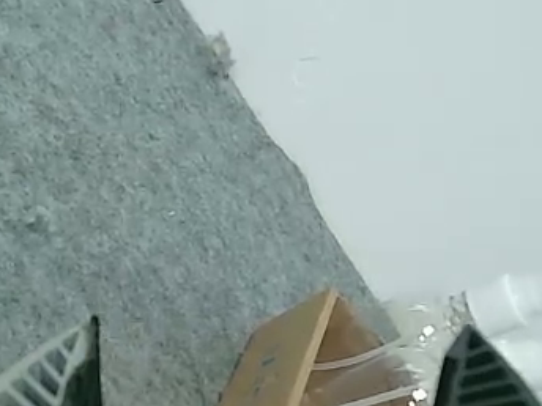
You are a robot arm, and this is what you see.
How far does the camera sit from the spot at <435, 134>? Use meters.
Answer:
0.478
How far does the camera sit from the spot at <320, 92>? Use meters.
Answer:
0.505
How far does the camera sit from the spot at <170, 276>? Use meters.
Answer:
0.331
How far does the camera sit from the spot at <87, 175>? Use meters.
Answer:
0.315
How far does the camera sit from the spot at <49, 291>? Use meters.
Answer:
0.261
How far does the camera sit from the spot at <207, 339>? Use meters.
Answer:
0.330
